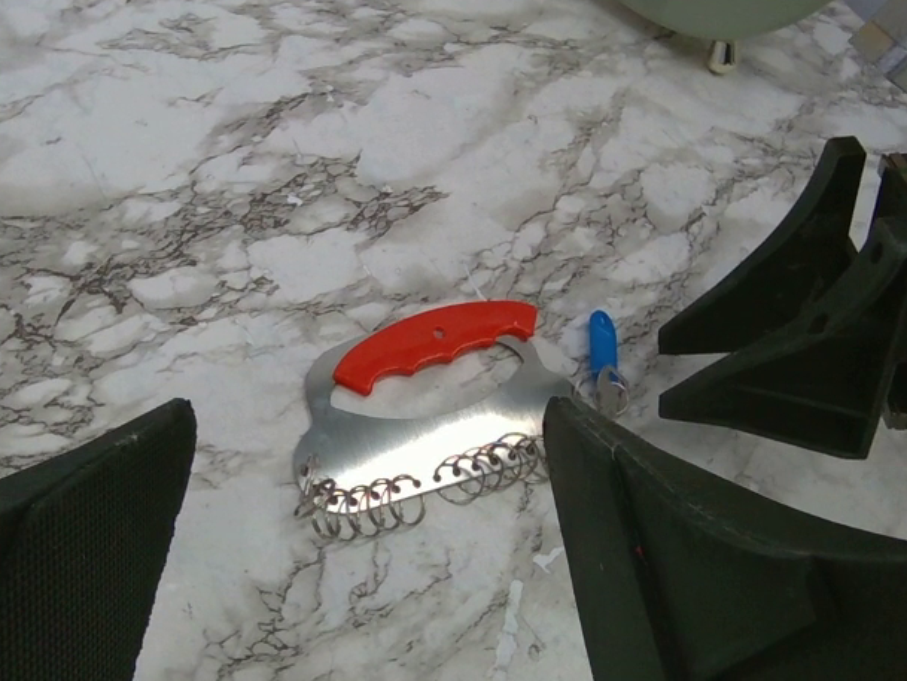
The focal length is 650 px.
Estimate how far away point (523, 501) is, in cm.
30.3
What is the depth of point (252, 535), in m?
0.27
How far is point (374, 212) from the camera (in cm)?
36.3
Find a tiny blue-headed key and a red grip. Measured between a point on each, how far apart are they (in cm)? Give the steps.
Tiny blue-headed key: pixel (602, 334), depth ≈ 34.8 cm
Red grip: pixel (423, 341), depth ≈ 32.4 cm
Gap across the image ≈ 9.8 cm
Depth gap = 34.8 - 32.4 = 2.4 cm
Total distance = √(gap across the image² + depth gap²) = √(9.8² + 2.4²) = 10.1 cm
